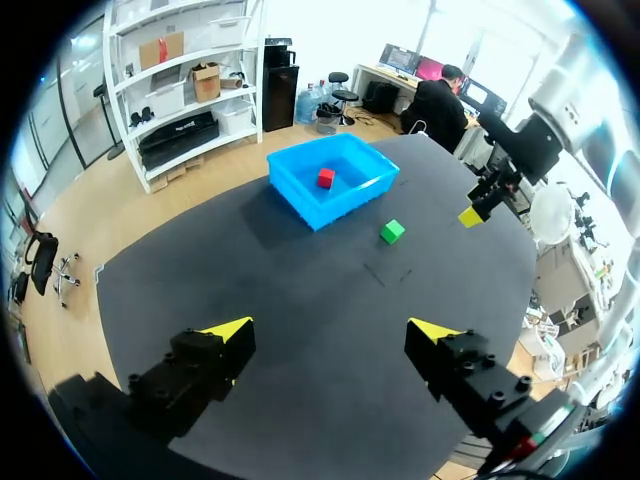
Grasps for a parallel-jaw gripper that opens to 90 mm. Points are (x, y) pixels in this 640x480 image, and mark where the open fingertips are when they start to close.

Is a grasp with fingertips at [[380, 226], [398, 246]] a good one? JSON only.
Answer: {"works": true}

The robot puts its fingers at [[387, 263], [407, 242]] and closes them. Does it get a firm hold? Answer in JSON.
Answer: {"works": false, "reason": "misses"}

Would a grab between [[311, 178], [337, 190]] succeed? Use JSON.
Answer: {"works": true}

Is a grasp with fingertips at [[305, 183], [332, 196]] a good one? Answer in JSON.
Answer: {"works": false, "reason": "slips"}

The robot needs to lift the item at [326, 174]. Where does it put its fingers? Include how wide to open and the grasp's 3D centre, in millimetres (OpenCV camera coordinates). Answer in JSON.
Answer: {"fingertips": [[308, 185], [341, 182]], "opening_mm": 74, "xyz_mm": [-9, -130, 436]}

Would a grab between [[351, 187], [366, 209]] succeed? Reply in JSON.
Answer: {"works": true}

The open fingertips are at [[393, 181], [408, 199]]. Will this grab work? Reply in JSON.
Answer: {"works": false, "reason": "finger_hits_object"}

